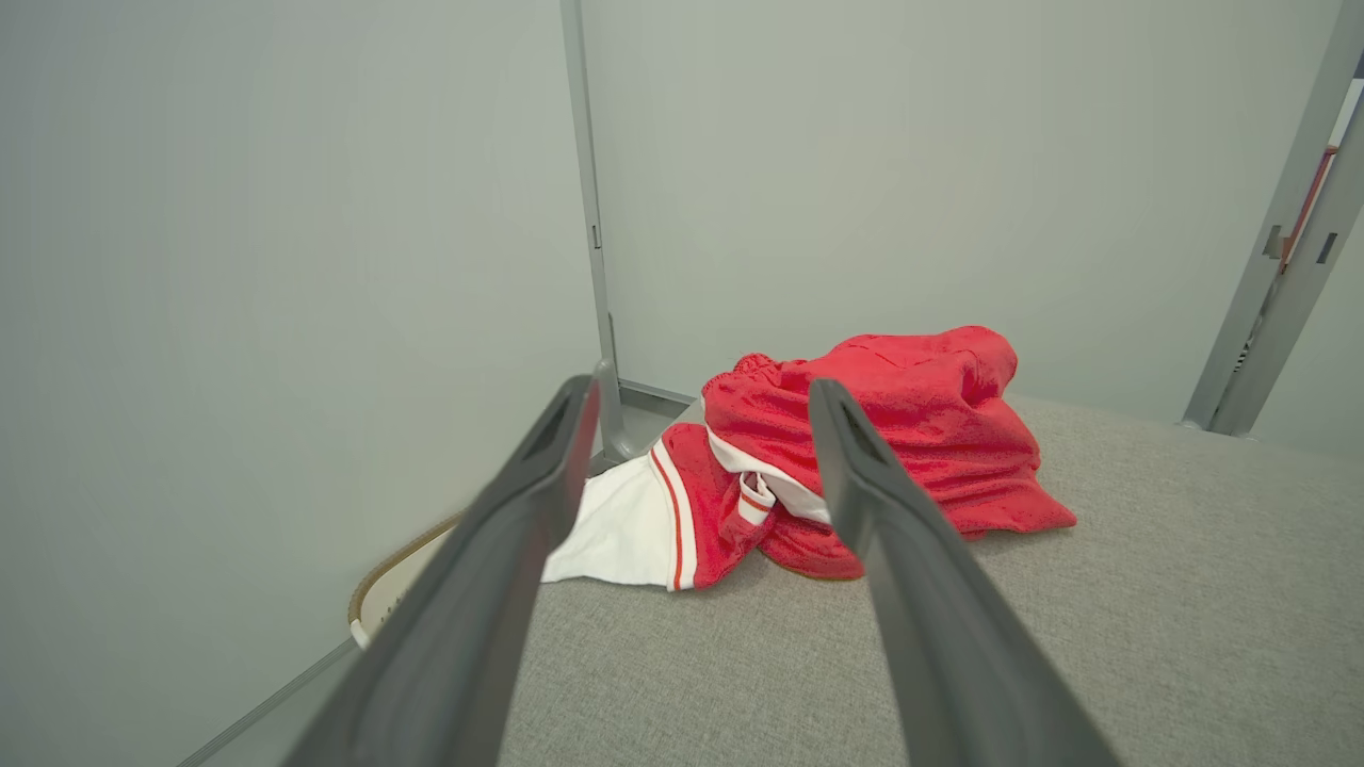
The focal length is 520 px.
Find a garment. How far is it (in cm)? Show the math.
Location: (708, 499)
Edges: (776, 362), (813, 576)
Size in pixels = √((813 − 776)² + (576 − 362)²) = 217 px
Real size ≈ 14.6 cm
Depth = focal length × real size / size in pixels = 520 × 14.6 / 217 = 35.0 cm
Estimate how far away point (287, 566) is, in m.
0.505
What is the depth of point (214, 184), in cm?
39.1
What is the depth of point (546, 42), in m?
0.623
